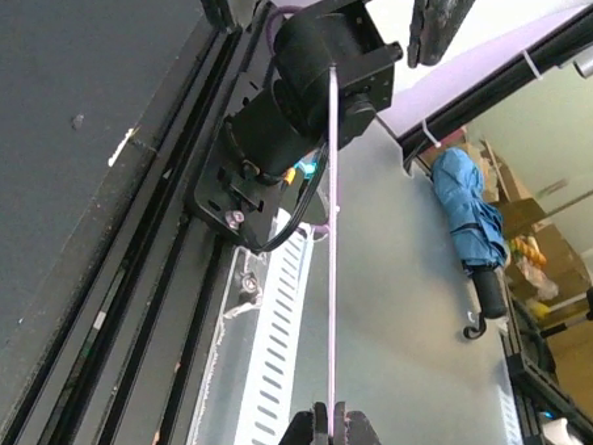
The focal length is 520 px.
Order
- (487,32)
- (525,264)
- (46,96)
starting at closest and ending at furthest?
(46,96), (487,32), (525,264)

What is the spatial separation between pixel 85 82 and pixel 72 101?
25mm

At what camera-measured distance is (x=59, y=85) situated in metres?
0.339

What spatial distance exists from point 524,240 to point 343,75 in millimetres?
3448

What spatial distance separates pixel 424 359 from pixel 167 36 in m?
0.389

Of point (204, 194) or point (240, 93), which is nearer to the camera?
point (204, 194)

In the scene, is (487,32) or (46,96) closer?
(46,96)

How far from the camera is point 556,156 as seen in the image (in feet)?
10.905

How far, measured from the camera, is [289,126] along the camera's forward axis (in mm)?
393

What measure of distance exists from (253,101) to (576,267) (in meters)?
3.625

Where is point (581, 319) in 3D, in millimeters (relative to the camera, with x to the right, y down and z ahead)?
(2049, 695, 3525)

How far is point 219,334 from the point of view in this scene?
325mm

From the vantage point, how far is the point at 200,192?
0.370 metres

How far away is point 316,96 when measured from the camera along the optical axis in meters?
0.353

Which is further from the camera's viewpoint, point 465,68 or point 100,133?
point 465,68

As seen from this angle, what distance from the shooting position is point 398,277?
0.560m

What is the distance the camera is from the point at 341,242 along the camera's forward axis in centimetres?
50.5

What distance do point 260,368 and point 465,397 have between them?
30.2 cm

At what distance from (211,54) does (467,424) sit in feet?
1.484

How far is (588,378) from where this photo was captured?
3301 mm

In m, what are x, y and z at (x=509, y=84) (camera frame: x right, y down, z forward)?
(0.286, -0.184, 0.686)

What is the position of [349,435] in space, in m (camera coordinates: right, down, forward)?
(0.008, 0.032, 0.075)

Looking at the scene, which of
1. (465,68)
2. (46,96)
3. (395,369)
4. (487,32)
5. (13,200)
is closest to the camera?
(13,200)
